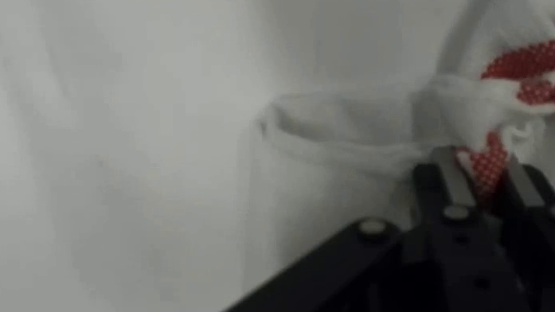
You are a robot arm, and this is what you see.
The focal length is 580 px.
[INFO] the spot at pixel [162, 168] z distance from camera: 20.2 cm
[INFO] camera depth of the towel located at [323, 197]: 18.9 cm
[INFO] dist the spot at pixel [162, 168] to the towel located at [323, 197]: 5.5 cm
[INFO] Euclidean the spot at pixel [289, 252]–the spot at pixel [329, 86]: 5.8 cm
